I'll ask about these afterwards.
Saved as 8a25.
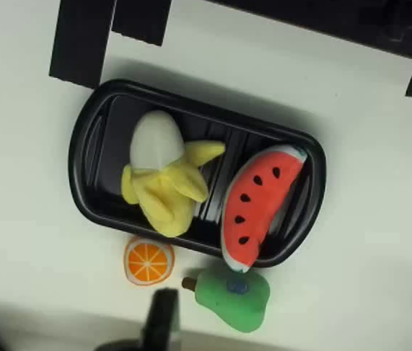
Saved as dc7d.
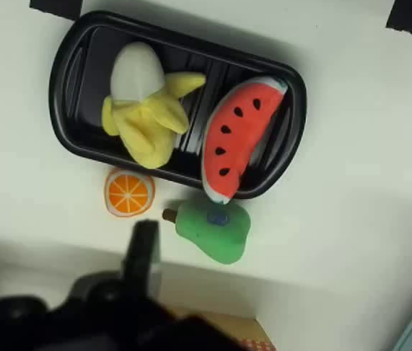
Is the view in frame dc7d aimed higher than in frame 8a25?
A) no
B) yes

A

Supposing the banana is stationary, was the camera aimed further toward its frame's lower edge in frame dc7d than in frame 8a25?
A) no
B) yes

B

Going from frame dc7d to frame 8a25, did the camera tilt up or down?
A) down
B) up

B

